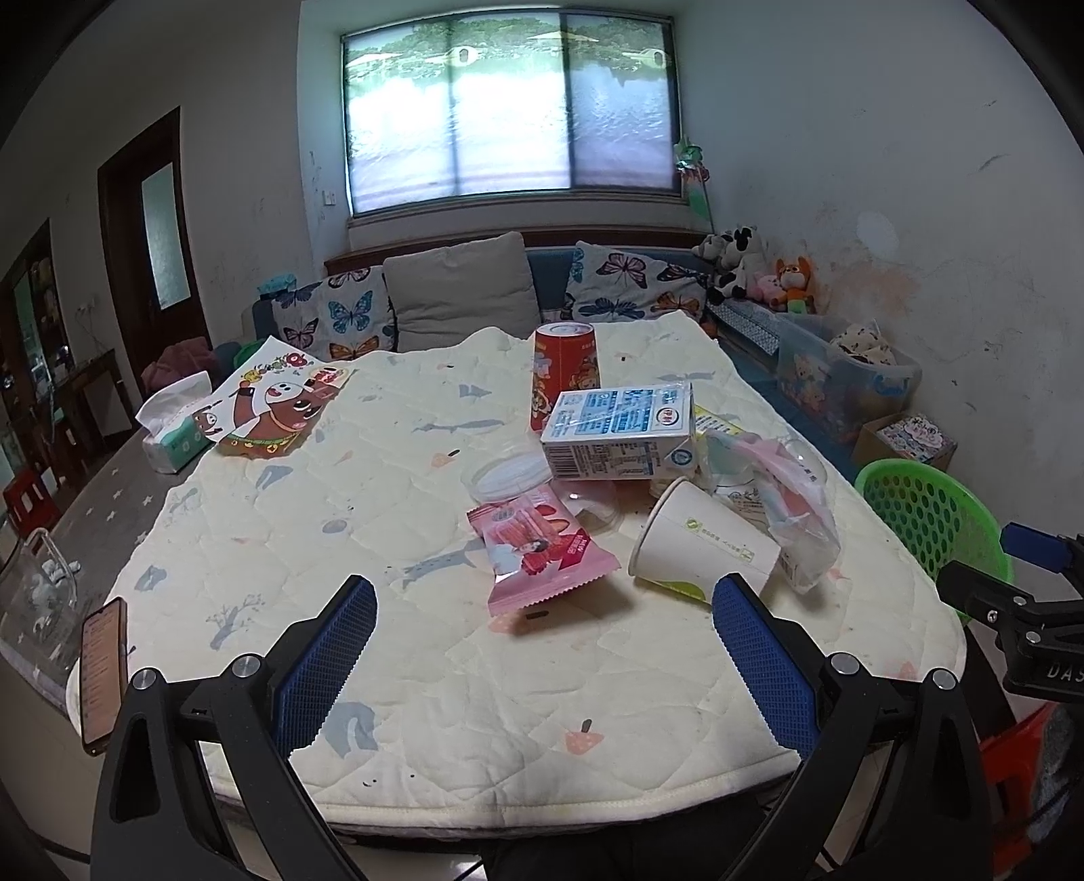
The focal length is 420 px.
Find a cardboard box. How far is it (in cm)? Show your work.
Pixel: (630, 432)
Edge pixels: (541, 437), (693, 429)
Span in pixels = √((693 − 541)² + (437 − 429)²) = 152 px
True span ≈ 10.6 cm
Depth = focal length × true span / span in pixels = 420 × 10.6 / 152 = 29.3 cm
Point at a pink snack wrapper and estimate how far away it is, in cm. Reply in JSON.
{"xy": [543, 555], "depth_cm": 24.0}
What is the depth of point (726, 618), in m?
0.10
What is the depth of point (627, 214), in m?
2.12
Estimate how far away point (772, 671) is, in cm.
7.1
